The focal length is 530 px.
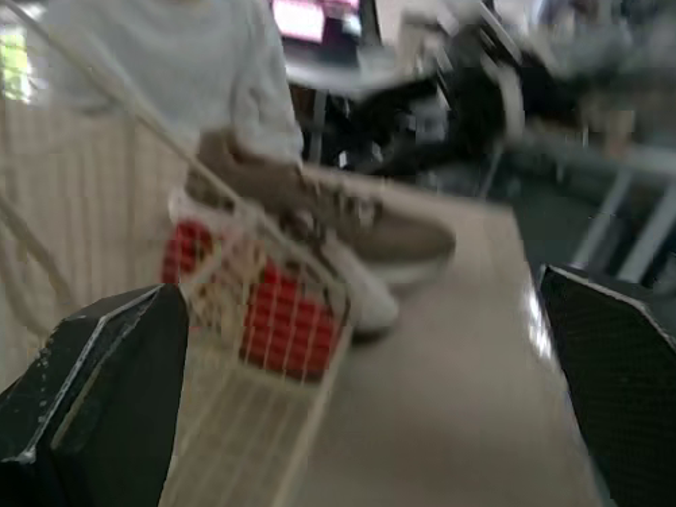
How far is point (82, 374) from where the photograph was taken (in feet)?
0.205

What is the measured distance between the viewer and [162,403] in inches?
3.17

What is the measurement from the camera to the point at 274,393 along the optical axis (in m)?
0.356

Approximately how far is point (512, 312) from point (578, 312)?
41.8cm

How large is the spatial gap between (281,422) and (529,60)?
27.9 cm

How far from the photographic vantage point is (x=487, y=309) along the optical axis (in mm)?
488

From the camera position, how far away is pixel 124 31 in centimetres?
82.9

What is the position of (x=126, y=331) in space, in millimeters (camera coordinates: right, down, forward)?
(-28, 10, 71)

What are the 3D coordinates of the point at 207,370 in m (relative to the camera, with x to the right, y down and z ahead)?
(-0.090, 0.080, 0.365)

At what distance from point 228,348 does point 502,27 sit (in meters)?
0.283

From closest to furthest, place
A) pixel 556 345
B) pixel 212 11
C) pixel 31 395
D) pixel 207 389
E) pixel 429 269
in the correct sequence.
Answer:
1. pixel 31 395
2. pixel 556 345
3. pixel 207 389
4. pixel 429 269
5. pixel 212 11

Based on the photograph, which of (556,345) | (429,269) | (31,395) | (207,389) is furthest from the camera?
(429,269)

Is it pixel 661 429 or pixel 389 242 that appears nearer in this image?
pixel 661 429

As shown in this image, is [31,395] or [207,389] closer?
[31,395]

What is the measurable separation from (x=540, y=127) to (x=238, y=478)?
291mm

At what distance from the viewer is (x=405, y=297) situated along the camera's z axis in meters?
0.478

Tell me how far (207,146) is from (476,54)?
0.226m

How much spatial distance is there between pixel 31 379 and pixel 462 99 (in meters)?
0.340

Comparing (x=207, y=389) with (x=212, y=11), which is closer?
(x=207, y=389)

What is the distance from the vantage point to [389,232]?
46.1 cm

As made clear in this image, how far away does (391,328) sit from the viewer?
17.17 inches

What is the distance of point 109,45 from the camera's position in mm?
823

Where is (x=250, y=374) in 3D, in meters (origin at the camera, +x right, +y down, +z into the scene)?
(-0.060, 0.083, 0.367)
